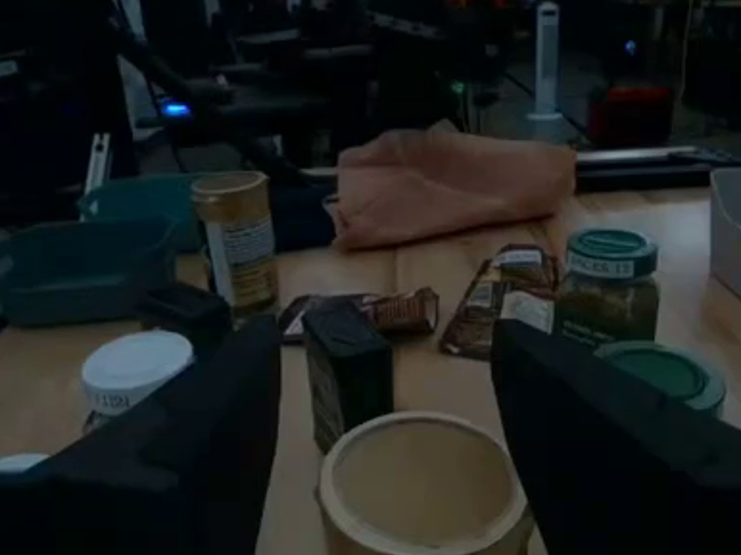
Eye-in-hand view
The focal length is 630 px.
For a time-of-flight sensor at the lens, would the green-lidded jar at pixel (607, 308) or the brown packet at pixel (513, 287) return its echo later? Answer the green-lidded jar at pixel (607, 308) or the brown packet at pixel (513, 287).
the brown packet
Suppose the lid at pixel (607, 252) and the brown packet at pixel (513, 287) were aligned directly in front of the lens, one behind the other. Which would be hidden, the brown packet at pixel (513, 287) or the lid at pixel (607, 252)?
the brown packet
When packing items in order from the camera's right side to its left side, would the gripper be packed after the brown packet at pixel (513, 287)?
yes
